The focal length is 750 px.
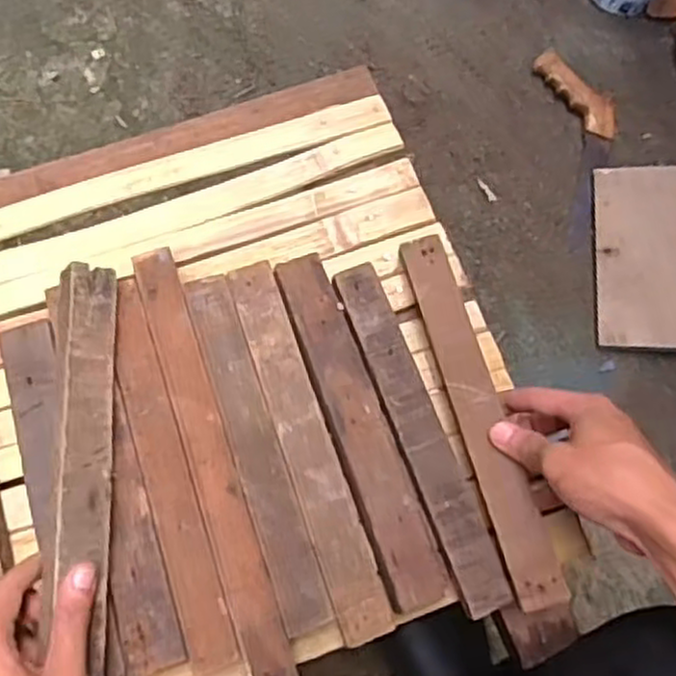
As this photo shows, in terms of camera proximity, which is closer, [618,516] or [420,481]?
[618,516]

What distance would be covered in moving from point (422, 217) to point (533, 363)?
0.44m

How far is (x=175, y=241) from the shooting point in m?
0.55

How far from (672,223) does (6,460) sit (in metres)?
0.83

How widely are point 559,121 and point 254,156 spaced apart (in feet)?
2.04

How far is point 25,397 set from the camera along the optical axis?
49.6 cm

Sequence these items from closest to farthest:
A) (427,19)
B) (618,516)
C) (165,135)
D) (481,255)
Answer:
(618,516)
(165,135)
(481,255)
(427,19)

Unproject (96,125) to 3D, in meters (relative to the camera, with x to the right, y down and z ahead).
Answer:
(-0.338, -0.298, 1.019)

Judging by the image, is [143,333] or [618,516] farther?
[143,333]

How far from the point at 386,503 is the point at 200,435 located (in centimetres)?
12.8

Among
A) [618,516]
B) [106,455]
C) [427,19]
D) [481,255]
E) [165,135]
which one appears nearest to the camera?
[618,516]

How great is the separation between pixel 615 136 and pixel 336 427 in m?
0.73

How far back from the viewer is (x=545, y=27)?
107.6 centimetres

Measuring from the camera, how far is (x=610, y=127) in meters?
1.02

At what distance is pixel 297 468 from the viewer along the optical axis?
49.6 cm

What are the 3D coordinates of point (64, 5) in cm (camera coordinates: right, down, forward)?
(-41.4, -50.1, 107.7)

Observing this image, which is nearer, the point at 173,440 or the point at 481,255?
the point at 173,440

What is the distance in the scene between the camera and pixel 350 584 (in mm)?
483

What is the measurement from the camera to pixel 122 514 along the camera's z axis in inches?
18.88

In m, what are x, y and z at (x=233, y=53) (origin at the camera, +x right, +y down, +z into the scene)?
(-0.154, -0.419, 1.062)

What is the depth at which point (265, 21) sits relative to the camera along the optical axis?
108.1 centimetres

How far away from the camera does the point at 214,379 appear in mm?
508

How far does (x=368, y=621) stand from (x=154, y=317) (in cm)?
24.0
